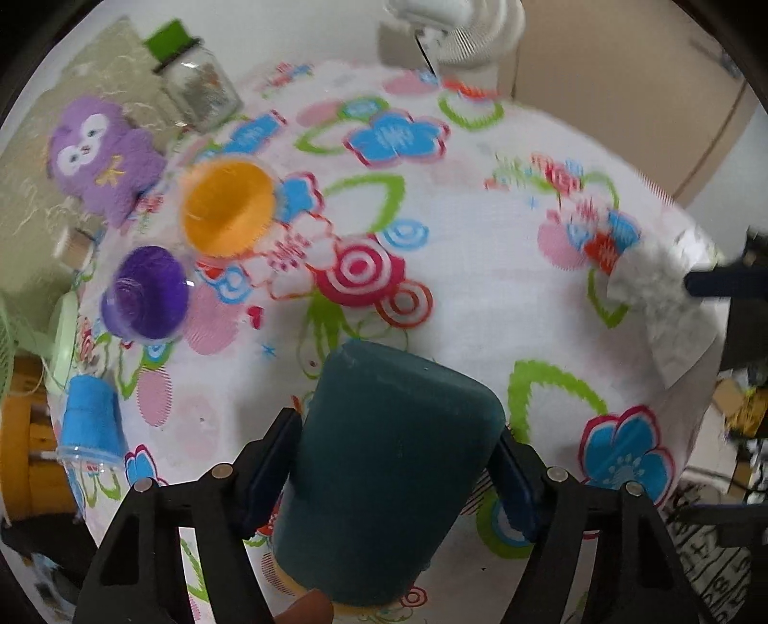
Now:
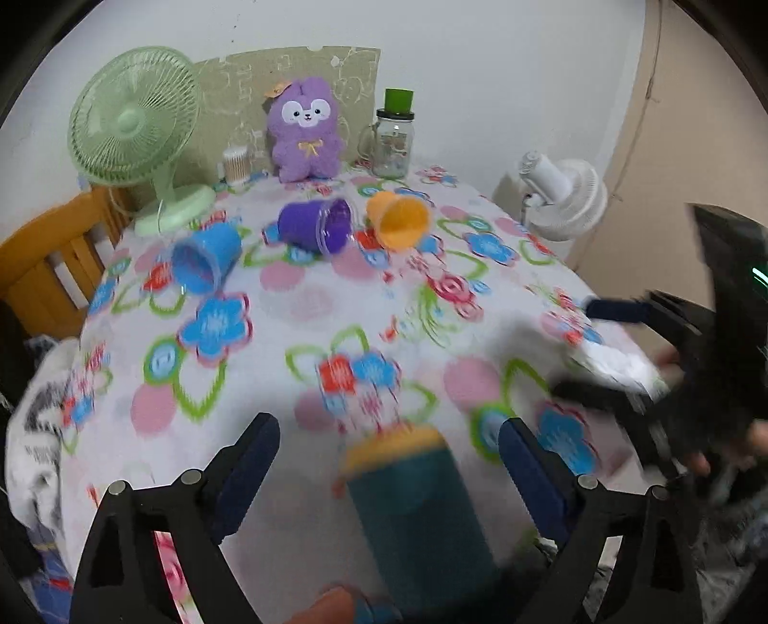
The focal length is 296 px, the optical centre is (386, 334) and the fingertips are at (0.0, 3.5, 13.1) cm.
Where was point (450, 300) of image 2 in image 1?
[365, 302]
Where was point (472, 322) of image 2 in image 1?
[420, 330]
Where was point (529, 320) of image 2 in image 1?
[520, 256]
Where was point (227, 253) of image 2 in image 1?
[98, 398]
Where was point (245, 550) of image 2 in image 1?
out of view
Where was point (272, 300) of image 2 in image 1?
[165, 440]
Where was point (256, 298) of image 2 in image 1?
[153, 445]
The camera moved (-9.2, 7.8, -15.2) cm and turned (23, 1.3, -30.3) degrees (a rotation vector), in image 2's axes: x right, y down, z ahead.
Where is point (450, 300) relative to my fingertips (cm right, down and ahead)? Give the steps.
In image 1: (365, 302)
Lens distortion: small
Without the rotation = (365, 302) rotated by (-23, -1.3, 30.3) degrees = (346, 409)
Parallax in y = 409 - 300 = 109 px
Pixels from centre = 409 - 334 = 75 px
Depth = (focal length * move down - pixels from centre * move ahead) / parallax = (296 * 7.8 - 75 * (-15.2)) / 109 = (2308.8 - (-1140)) / 109 = 3448.8 / 109 = 31.6 cm
Right of the camera ~ 6.9 cm
Down from the camera ~ -3.8 cm
Offset = (right, down, depth) - fingertips = (6.9, -3.8, 31.6) - (0.0, 3.5, 13.1) = (6.9, -7.3, 18.5) cm
Is that point where the fingertips would close? no
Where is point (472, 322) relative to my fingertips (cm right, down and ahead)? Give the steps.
In image 1: (420, 330)
Lens distortion: small
Without the rotation = (420, 330) rotated by (-23, -1.3, 30.3) degrees = (380, 467)
Parallax in y = 467 - 322 = 145 px
Pixels from centre = 467 - 334 = 133 px
Depth = (focal length * move down - pixels from centre * move ahead) / parallax = (296 * 7.8 - 133 * (-15.2)) / 145 = (2308.8 - (-2021.6)) / 145 = 4330.4 / 145 = 29.9 cm
Right of the camera ~ 8.9 cm
Down from the camera ~ -1.3 cm
Offset = (right, down, depth) - fingertips = (8.9, -1.3, 29.9) - (0.0, 3.5, 13.1) = (8.9, -4.8, 16.8) cm
Is that point where the fingertips would close? no
